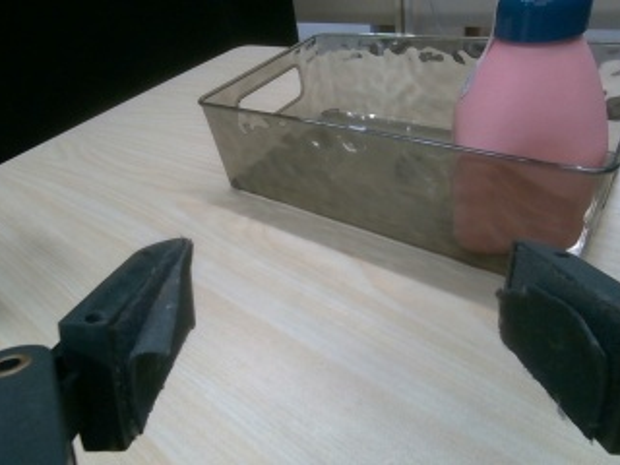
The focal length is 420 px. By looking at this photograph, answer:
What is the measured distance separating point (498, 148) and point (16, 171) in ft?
1.59

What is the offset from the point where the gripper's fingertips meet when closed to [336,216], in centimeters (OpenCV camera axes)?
(1.0, -1.8, 17.9)

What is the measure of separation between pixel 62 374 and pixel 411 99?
1.189 feet

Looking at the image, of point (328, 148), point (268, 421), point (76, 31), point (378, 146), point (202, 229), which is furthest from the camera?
point (76, 31)

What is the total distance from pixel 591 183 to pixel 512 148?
0.116 feet

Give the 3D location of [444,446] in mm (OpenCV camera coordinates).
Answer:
(56, 89, 174)

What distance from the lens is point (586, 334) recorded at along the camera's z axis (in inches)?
2.81

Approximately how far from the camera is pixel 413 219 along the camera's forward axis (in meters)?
0.25

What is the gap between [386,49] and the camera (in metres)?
0.36

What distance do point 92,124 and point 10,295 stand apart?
11.82 inches

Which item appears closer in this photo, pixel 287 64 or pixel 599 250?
pixel 599 250

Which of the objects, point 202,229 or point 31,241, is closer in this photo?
point 202,229

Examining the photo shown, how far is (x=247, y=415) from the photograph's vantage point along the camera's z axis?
0.20m

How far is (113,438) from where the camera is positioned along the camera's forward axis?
67 mm

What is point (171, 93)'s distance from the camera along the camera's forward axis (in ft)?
1.85

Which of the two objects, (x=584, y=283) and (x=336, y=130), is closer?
(x=584, y=283)

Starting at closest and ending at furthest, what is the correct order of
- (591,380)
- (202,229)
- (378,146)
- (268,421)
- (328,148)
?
(591,380), (268,421), (378,146), (328,148), (202,229)

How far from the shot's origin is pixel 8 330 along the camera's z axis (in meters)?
0.27

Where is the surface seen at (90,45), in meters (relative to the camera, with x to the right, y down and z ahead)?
(-0.503, -0.428, 0.954)

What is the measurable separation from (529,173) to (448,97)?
7.56 inches

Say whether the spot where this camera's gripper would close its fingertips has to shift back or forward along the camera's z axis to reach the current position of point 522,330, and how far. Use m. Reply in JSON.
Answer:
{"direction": "back", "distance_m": 0.023}

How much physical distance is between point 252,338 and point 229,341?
0.01 m

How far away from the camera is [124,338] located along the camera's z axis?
0.07 metres

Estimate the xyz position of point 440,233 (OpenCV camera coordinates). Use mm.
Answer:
(75, 1, 242)

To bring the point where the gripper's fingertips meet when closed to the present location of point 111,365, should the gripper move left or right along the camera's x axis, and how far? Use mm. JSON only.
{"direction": "left", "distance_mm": 39}

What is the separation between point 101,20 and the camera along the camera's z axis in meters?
0.97

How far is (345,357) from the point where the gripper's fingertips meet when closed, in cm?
11.7
